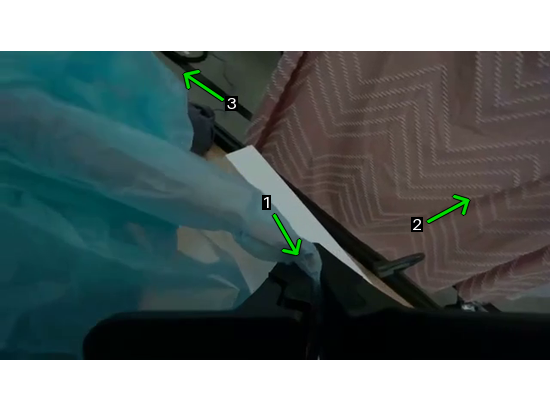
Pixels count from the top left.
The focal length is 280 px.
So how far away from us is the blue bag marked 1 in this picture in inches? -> 3.6
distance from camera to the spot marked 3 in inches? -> 61.0
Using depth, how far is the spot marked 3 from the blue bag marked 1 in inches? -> 67.8
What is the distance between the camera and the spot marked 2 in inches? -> 36.0
